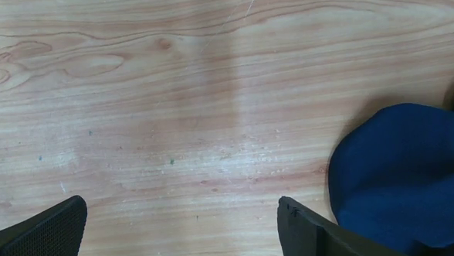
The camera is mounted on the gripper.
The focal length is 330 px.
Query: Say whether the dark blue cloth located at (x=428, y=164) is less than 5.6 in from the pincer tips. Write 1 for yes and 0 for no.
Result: 0
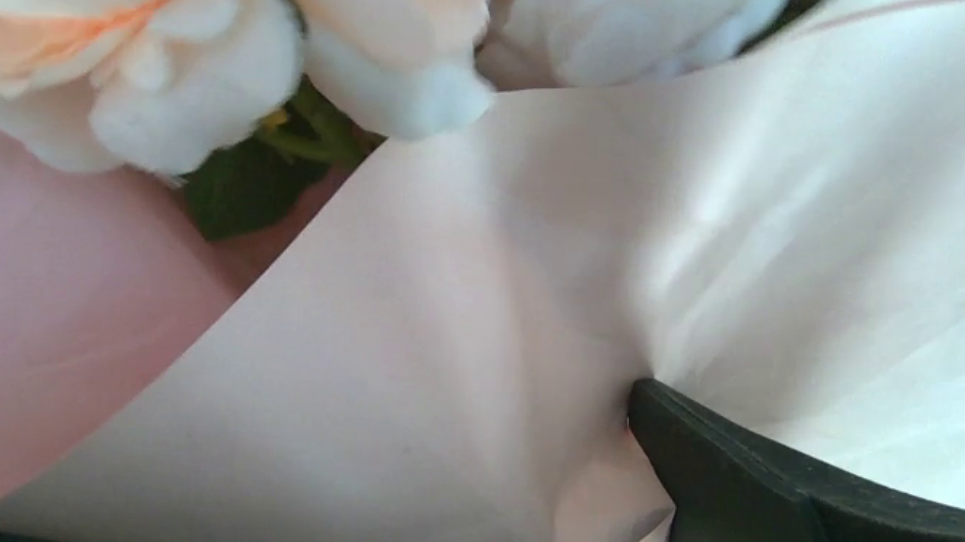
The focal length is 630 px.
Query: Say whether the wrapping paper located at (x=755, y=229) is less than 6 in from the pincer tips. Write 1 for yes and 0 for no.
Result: 1
